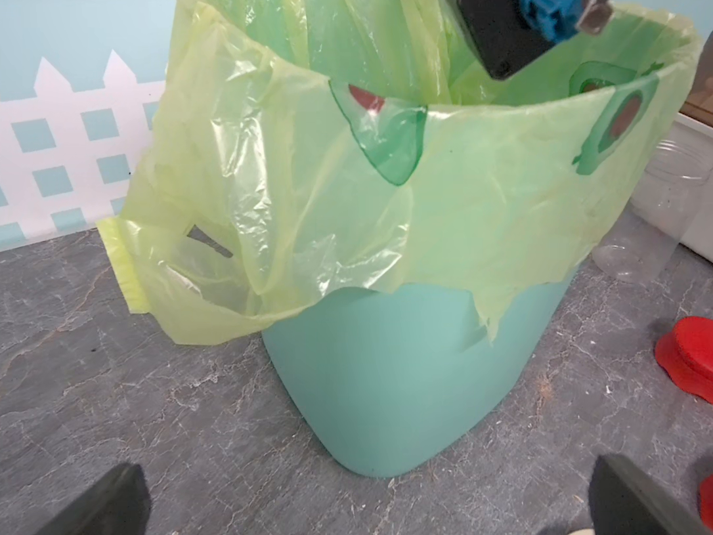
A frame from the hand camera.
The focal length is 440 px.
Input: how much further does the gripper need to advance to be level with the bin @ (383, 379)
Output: approximately 3.9 inches
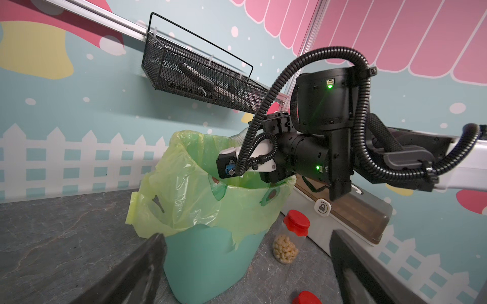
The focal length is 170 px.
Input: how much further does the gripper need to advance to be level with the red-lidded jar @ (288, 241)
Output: approximately 9.6 inches
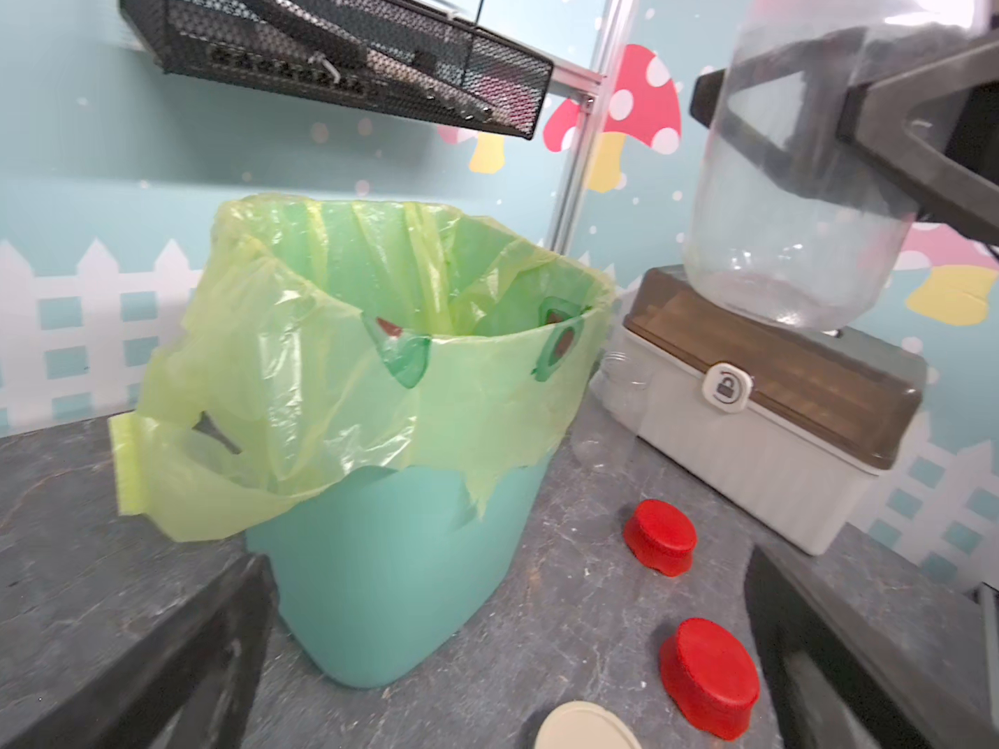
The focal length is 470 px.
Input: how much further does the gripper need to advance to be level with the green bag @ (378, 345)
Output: approximately 4.1 inches
